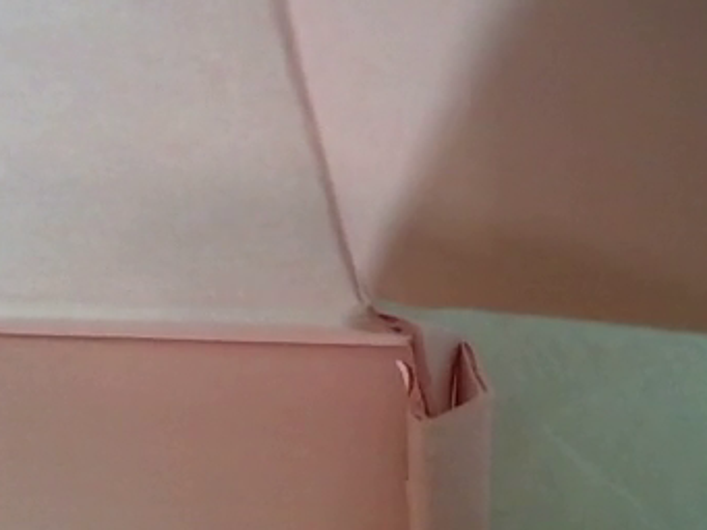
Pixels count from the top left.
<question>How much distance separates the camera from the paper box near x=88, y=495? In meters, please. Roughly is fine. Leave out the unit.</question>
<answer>0.11</answer>
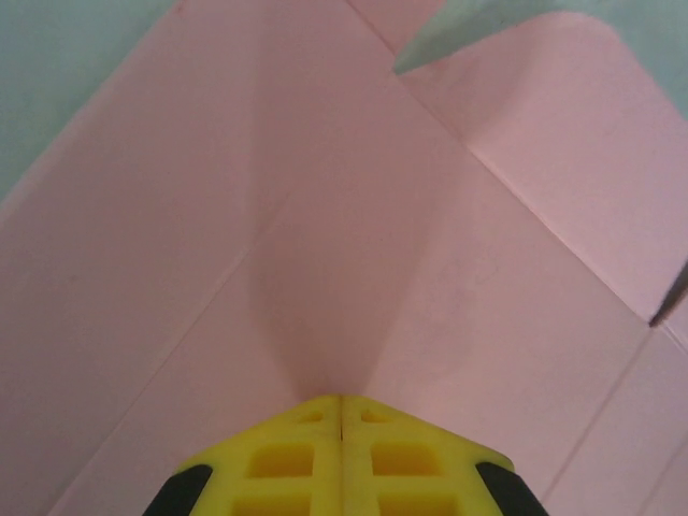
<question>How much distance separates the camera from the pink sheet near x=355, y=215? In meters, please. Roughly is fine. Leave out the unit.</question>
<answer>0.09</answer>
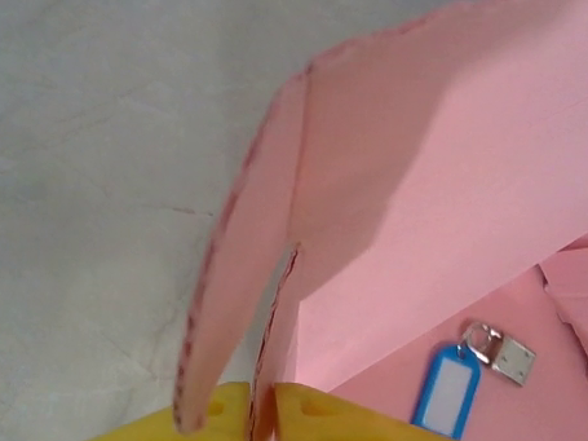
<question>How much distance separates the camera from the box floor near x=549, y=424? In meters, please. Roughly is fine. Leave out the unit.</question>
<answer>0.24</answer>
